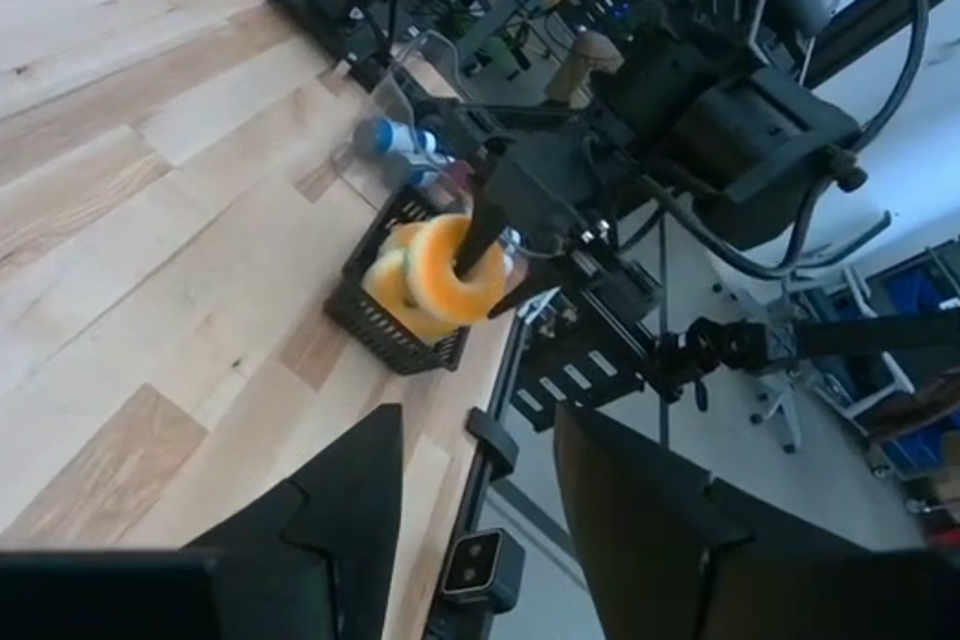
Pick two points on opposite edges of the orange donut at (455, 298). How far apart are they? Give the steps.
Actual size: about 7.6 cm
Edges: (417, 234), (491, 308)
Apparent size = sqrt((491 - 417)^2 + (308 - 234)^2) = 105 px
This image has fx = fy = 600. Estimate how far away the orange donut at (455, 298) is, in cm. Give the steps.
Depth = focal length * actual size / apparent size = 600 * 7.6 / 105 = 43.4 cm
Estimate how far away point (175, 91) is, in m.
0.47
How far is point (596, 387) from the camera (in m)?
0.81
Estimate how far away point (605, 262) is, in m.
0.38
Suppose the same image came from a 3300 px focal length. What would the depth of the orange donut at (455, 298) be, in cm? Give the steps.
Depth = focal length * actual size / apparent size = 3300 * 7.6 / 105 = 238.9 cm
